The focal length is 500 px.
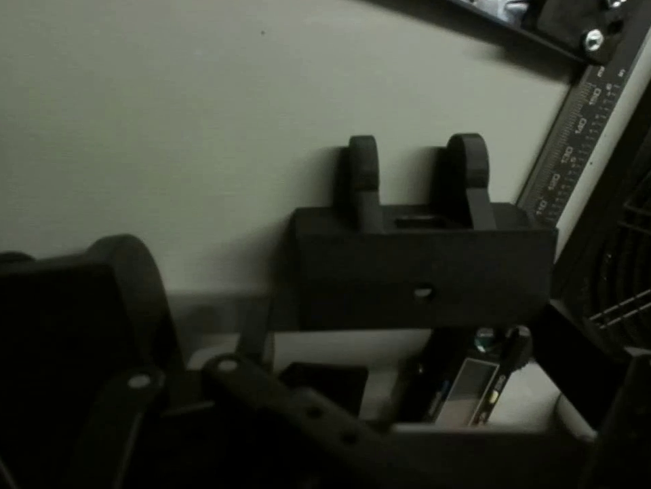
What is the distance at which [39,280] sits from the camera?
129mm

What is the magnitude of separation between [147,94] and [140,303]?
66 millimetres

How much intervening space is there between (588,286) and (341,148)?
0.109 meters

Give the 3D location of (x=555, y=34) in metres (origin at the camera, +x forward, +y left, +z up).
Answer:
(0.151, -0.069, 0.063)

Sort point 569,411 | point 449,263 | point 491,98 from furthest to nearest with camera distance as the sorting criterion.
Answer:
point 569,411 > point 491,98 > point 449,263

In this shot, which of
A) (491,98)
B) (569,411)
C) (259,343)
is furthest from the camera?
(569,411)

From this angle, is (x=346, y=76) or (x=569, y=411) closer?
(x=346, y=76)

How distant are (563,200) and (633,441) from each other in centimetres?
11.3

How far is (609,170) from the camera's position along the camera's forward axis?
18.2 cm

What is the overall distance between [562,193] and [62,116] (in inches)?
6.75

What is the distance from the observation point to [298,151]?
16.9 cm

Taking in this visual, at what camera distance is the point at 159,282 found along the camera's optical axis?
0.175 metres

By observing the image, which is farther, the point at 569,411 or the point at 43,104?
the point at 569,411

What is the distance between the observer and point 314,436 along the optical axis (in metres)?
0.084

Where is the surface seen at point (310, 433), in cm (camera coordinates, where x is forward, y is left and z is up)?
(8.5, 0.3, -3.2)

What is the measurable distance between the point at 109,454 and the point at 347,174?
117 mm

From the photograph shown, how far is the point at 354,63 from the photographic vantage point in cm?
16.0

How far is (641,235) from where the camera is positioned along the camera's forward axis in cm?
18.6

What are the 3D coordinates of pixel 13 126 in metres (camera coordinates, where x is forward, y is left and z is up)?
(0.155, 0.098, 0.037)

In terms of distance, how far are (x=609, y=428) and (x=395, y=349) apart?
116 millimetres

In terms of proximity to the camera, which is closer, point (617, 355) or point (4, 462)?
point (617, 355)

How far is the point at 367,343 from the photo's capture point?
0.200 m

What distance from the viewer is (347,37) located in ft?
0.515
